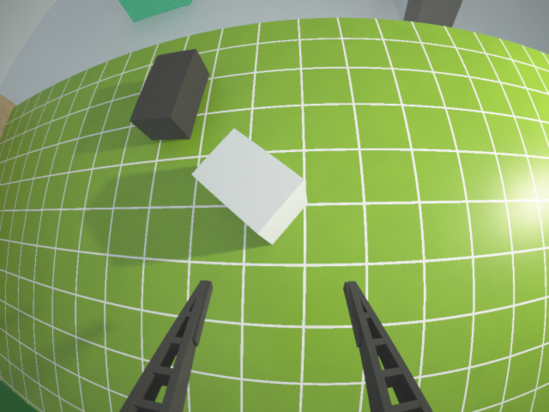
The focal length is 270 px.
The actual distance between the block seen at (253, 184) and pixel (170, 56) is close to 21 cm.
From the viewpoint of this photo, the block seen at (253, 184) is 19 cm away.
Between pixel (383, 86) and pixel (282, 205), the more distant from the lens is pixel (383, 86).
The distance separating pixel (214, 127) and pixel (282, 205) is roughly 15 cm.
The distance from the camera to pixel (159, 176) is 28 cm.
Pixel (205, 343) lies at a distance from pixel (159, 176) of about 18 cm.
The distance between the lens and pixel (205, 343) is 23 cm.
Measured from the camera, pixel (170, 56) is 27 cm away.
